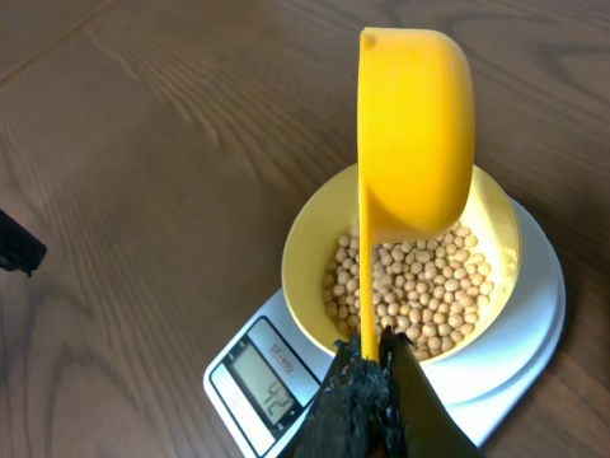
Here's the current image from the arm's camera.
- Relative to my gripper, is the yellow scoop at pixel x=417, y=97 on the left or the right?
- Right
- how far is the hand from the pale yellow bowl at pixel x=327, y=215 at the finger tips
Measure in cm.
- About 15.2 cm
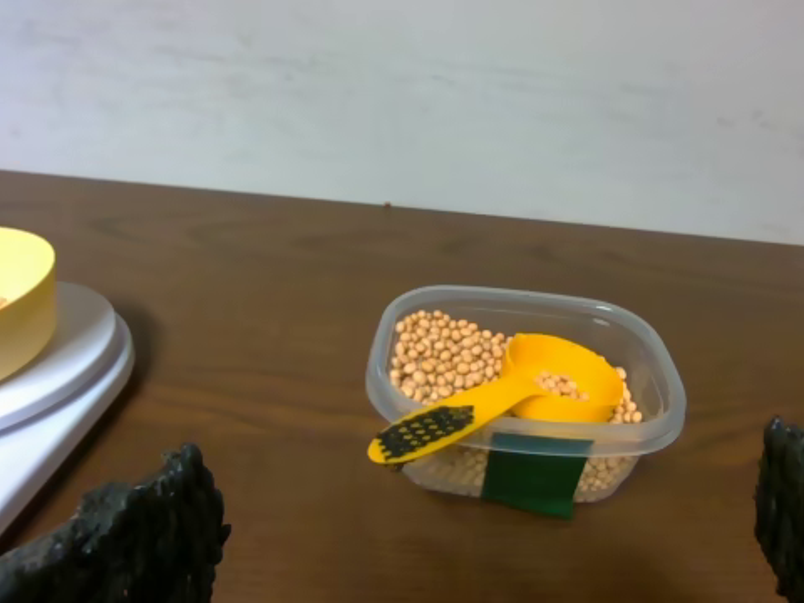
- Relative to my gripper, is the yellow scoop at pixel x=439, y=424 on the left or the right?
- Left
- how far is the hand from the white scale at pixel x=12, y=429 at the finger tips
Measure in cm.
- About 28.7 cm
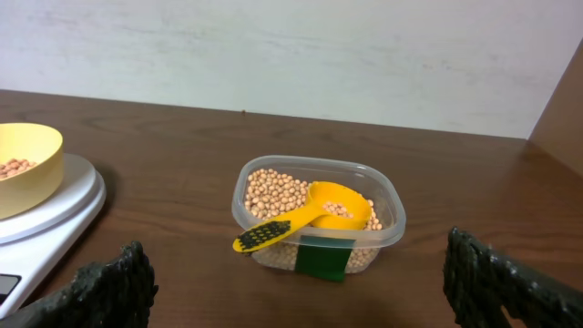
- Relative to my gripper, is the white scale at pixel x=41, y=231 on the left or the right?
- Left
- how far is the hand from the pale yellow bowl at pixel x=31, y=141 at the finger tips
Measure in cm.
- About 35.2 cm
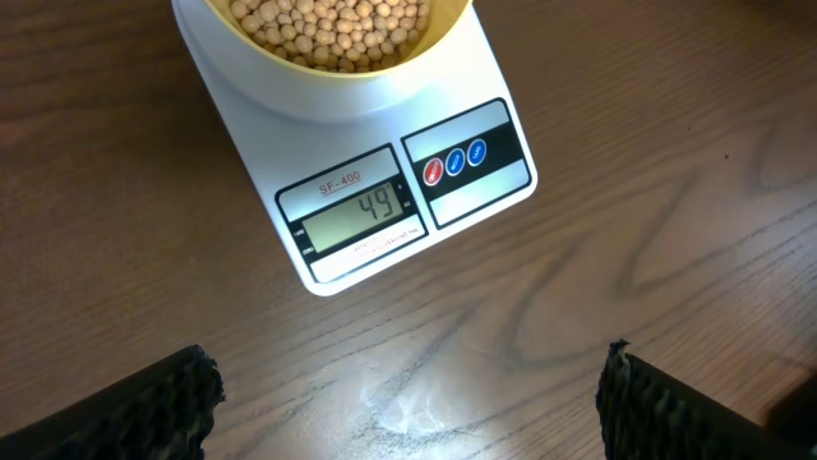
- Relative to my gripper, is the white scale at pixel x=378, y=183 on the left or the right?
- Left
